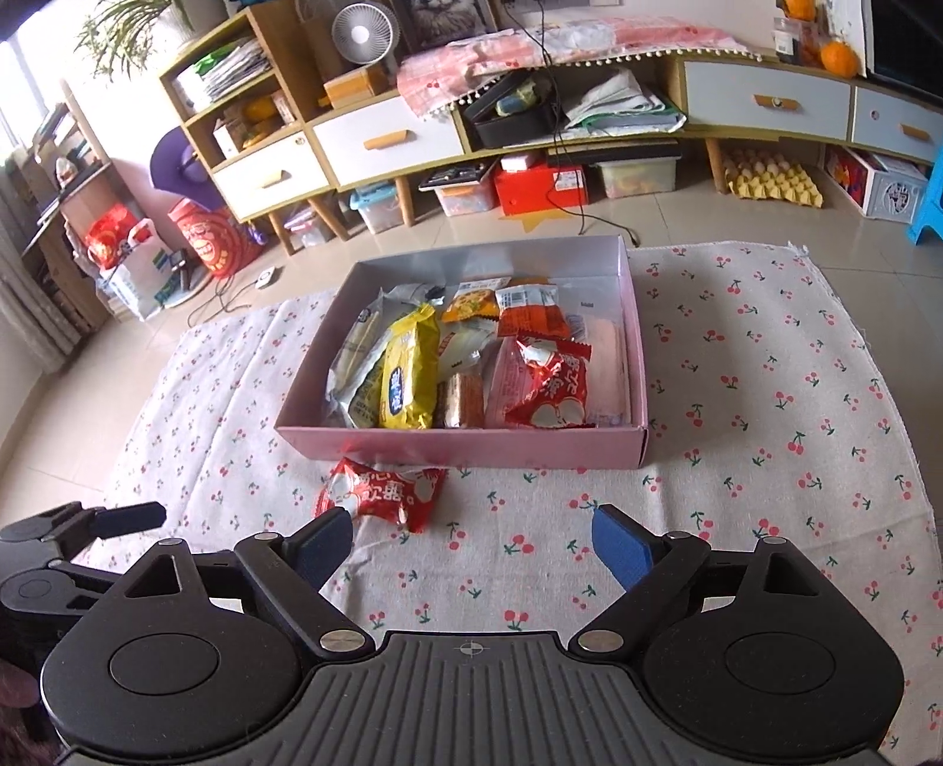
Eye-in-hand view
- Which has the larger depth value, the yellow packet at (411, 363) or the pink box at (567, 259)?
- the pink box
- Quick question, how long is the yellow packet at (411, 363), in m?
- 0.080 meters
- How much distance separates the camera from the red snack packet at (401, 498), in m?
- 0.266 meters
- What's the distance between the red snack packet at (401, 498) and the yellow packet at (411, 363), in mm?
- 86 millimeters
